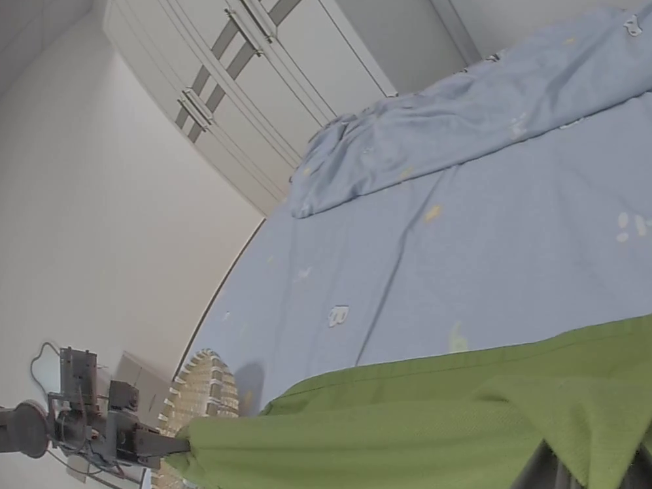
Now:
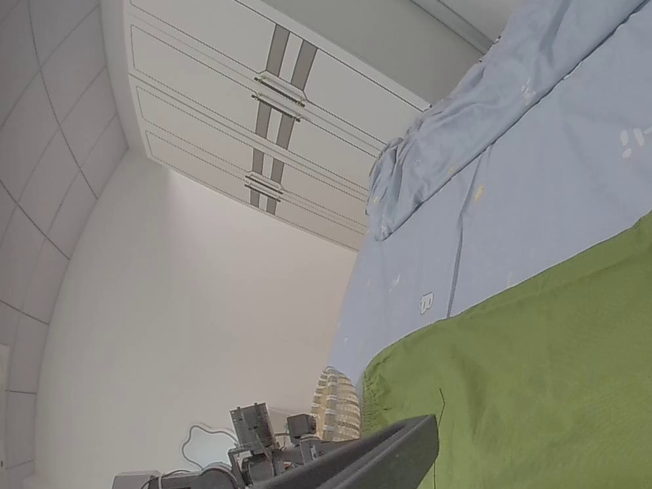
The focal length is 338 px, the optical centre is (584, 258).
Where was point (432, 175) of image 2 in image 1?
[380, 171]
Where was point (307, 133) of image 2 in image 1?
[260, 71]
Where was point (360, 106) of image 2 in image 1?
[325, 66]
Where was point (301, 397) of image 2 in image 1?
[158, 351]
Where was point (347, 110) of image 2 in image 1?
[311, 64]
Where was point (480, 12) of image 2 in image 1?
[479, 22]
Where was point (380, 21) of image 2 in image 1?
out of view
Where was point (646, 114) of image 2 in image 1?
[650, 203]
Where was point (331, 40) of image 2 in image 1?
out of view
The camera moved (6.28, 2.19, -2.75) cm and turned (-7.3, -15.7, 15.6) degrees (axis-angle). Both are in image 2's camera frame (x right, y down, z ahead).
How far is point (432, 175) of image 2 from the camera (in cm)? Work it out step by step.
In image 1: (380, 171)
Lens distortion: too large to triangulate
Depth: about 69.6 cm
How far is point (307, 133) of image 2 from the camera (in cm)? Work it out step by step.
In image 1: (260, 71)
Lens distortion: too large to triangulate
Depth: about 118.3 cm
